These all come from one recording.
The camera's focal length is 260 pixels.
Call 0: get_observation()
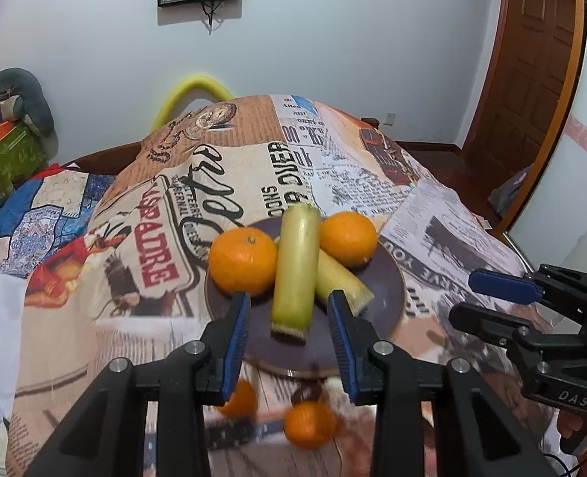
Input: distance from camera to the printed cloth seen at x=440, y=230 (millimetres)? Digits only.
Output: 345
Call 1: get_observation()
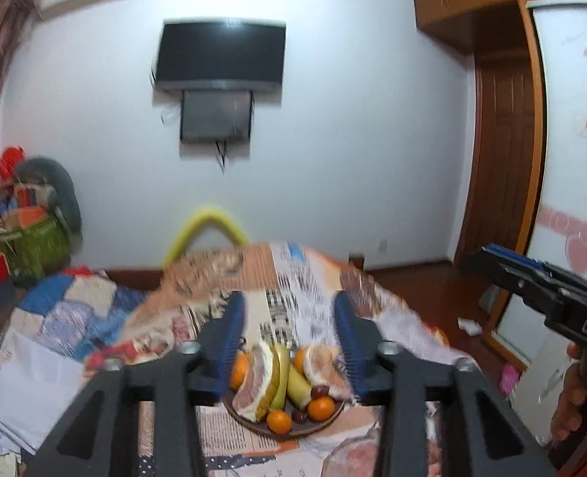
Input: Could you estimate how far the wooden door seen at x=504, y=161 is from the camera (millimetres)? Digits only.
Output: 1510
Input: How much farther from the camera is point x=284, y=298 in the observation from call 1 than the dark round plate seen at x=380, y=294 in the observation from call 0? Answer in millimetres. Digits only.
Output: 396
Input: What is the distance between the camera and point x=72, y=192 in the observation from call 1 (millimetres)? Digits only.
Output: 1128
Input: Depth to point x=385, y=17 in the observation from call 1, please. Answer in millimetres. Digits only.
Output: 1323
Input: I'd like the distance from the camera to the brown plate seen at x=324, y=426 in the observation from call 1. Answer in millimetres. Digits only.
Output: 301
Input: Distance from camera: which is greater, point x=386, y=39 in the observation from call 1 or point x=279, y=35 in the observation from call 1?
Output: point x=386, y=39 in the observation from call 1
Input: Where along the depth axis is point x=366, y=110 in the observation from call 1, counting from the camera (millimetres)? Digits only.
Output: 1550
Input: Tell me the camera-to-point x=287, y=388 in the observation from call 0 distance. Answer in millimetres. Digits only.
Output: 186
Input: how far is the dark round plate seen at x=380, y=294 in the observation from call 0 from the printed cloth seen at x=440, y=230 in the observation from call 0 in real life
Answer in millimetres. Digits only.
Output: 175
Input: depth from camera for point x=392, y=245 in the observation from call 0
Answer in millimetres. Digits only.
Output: 305
